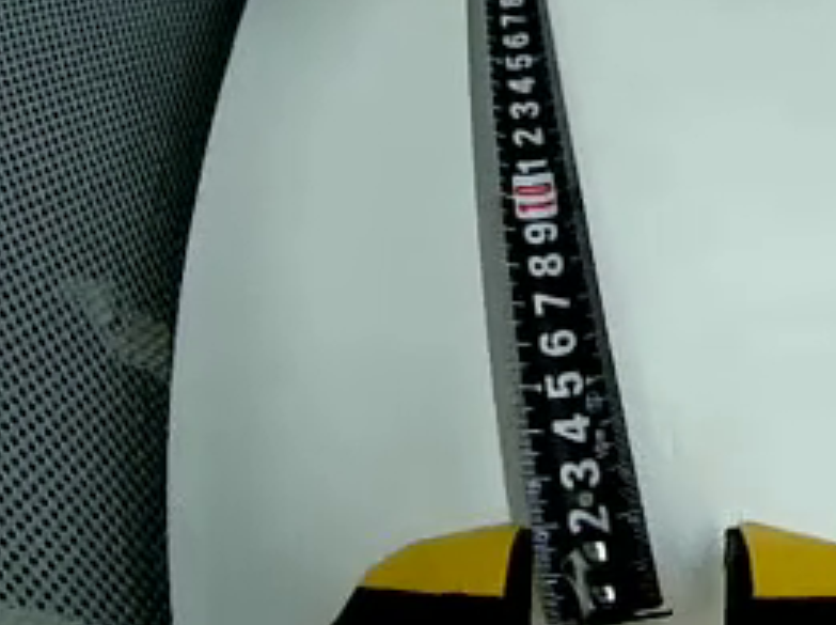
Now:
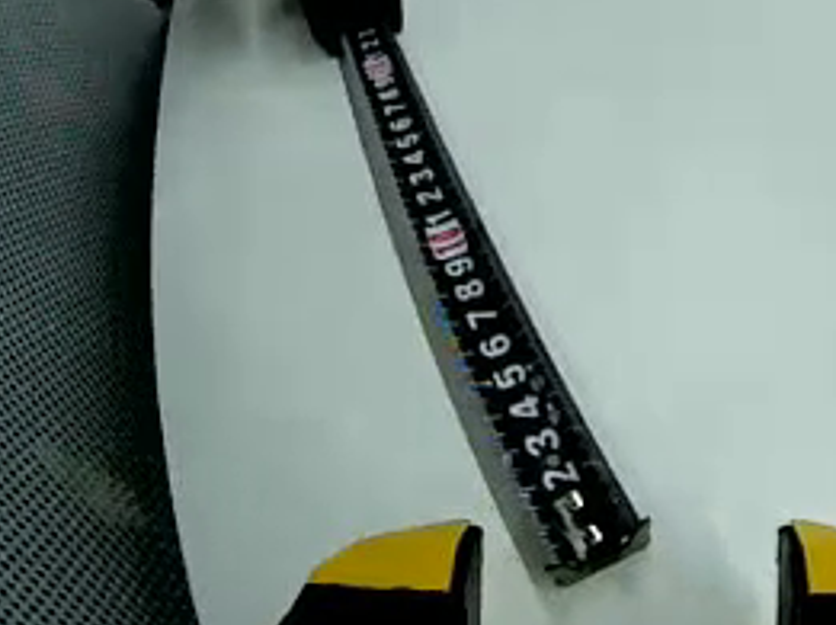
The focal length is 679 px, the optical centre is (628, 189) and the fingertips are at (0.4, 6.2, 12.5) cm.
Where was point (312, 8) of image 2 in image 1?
out of view
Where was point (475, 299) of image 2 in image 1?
[549, 279]
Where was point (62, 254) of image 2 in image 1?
[120, 107]
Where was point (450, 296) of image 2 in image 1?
[521, 267]
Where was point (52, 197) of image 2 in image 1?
[123, 39]
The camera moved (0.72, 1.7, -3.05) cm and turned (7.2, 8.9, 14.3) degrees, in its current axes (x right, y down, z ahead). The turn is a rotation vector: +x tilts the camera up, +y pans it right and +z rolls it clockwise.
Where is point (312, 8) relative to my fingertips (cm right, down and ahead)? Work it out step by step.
In image 1: out of view, so can't triangulate
Depth by eye ≈ 28.0 cm
Right of the camera ≈ -14.5 cm
Down from the camera ≈ -8.3 cm
From the fingertips = (right, down, depth) − fingertips = (-14.5, -8.3, 28.0) − (0.4, 6.2, 12.5) = (-14.9, -14.5, 15.5) cm
Between the fingers? no
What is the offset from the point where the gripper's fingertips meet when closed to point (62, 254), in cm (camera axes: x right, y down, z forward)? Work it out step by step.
In image 1: (120, 107)
Lens distortion: too large to triangulate
Depth by eye ≈ 19.8 cm
Right of the camera ≈ -22.3 cm
Down from the camera ≈ 2.6 cm
From the fingertips = (right, down, depth) − fingertips = (-22.3, 2.6, 19.8) − (0.4, 6.2, 12.5) = (-22.7, -3.6, 7.3) cm
Between the fingers? no
